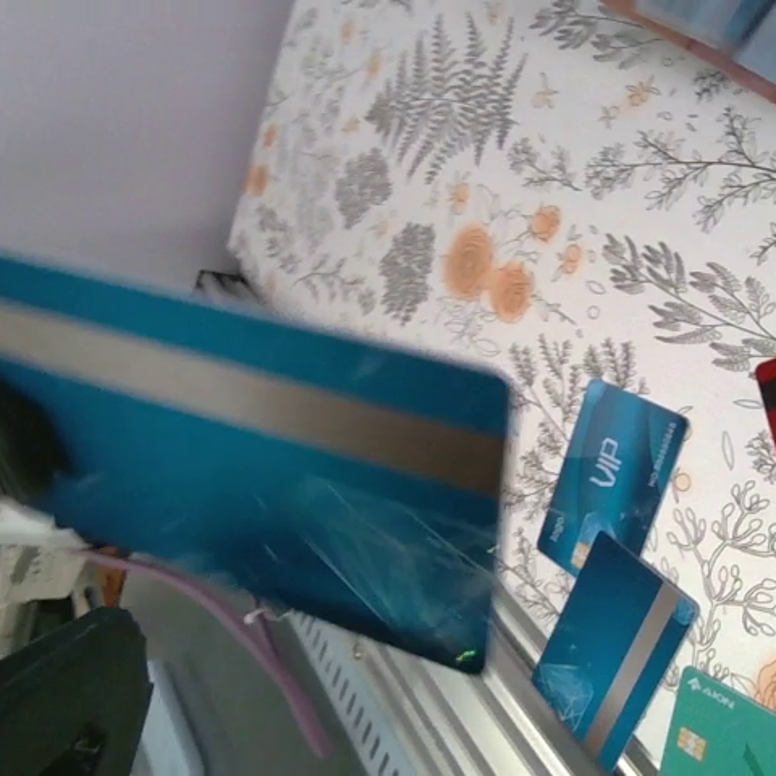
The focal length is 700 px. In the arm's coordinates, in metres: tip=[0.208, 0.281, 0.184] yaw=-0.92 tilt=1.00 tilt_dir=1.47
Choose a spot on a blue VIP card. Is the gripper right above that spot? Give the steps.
Blue VIP card: at (631, 432)
Spot straight below the gripper: (474, 641)
Offset right in the picture ≈ -0.102 m, ignoring height (the point only appears right of the landing spot because of the viewpoint)
Offset up in the picture ≈ 0.050 m
Picture right, in the arm's axes = (cos(yaw), sin(yaw)) = (cos(-0.92), sin(-0.92)) = (0.606, -0.796)
Picture up, in the arm's axes = (-sin(yaw), cos(yaw)) = (0.796, 0.606)
Move = offset right × picture right + offset up × picture up = -0.102 × (0.606, -0.796) + 0.050 × (0.796, 0.606) = (-0.022, 0.111) m
New position = tip + move = (0.208, 0.281) + (-0.022, 0.111) = (0.186, 0.392) m
Distance to move = √((-0.022)² + 0.111²) = 0.113 m
Lined up (within 0.02 m)? 0.113 ≥ 0.02, so no
